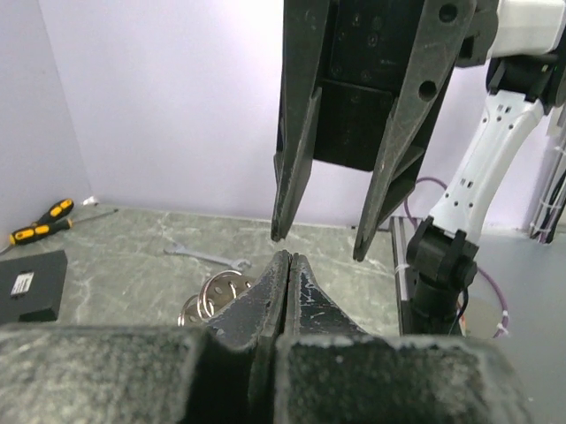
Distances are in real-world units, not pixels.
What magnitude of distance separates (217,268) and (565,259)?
0.649 metres

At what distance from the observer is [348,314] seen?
57.4 centimetres

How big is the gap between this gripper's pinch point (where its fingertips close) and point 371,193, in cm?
4.5

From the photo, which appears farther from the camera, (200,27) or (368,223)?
(200,27)

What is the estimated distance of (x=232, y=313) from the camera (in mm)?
88

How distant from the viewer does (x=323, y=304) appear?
92 mm

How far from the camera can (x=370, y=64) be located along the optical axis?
0.178 metres

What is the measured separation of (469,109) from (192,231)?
58.9 centimetres

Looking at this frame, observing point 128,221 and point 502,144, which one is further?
point 128,221

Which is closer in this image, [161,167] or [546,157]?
[546,157]

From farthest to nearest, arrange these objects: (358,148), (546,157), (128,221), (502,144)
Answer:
(128,221), (546,157), (502,144), (358,148)

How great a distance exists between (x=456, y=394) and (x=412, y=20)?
17.3 centimetres

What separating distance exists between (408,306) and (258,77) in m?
0.499

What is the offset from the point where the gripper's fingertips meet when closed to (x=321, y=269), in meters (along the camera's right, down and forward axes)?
(0.065, 0.084, 0.524)

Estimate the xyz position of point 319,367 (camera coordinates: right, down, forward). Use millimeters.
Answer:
(3, 13, 32)

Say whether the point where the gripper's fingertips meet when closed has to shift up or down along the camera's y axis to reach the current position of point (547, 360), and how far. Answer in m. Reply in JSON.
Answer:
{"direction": "down", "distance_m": 0.181}

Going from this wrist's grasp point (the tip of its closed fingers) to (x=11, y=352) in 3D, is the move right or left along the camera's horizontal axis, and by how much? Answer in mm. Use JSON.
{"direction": "left", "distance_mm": 28}

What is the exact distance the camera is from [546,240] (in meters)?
0.730

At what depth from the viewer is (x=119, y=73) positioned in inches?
31.32

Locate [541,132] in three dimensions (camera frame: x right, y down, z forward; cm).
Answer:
(48.8, -15.1, 68.3)

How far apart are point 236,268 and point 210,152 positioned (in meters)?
0.287

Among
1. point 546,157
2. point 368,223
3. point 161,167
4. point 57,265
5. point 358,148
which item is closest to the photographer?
point 368,223

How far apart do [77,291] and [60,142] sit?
376 mm

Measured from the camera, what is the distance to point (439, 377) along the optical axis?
3.1cm

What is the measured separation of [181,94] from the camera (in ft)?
2.588

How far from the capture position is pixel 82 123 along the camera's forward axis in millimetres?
866

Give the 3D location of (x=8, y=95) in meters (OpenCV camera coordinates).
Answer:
(-0.493, -0.209, 0.717)
